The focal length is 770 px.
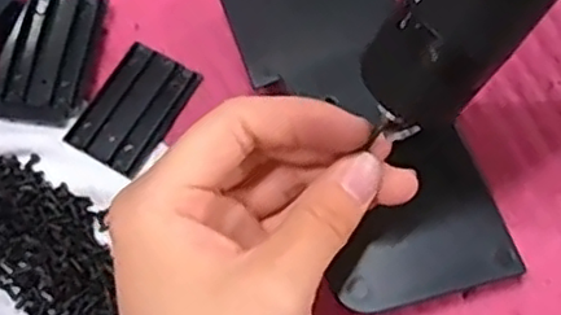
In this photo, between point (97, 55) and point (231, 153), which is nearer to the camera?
point (231, 153)

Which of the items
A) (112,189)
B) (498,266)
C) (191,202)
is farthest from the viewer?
(112,189)

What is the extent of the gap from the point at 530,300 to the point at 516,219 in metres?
0.032

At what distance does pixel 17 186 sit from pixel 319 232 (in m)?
0.140

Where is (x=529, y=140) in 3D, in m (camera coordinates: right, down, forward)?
(0.104, -0.007, 0.319)

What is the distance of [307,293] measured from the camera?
231 millimetres

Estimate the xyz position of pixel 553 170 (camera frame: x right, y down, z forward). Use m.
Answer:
(0.113, 0.005, 0.316)

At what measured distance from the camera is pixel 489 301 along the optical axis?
0.301m

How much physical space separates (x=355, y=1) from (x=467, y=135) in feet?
0.257

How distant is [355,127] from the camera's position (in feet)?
0.795

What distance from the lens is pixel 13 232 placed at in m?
0.313

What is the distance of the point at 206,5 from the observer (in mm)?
347

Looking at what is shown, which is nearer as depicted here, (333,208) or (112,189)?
(333,208)

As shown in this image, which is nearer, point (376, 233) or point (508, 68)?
point (376, 233)

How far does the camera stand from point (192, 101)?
33.5 cm

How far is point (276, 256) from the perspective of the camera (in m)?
0.231

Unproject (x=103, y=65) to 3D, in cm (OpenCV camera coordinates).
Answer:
(-7.9, -4.1, 34.4)

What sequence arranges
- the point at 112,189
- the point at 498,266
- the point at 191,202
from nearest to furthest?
the point at 191,202
the point at 498,266
the point at 112,189

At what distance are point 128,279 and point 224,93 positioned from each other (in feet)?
0.410

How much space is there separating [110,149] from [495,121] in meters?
0.162

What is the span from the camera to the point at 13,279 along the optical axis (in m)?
0.313

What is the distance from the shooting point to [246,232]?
10.44 inches
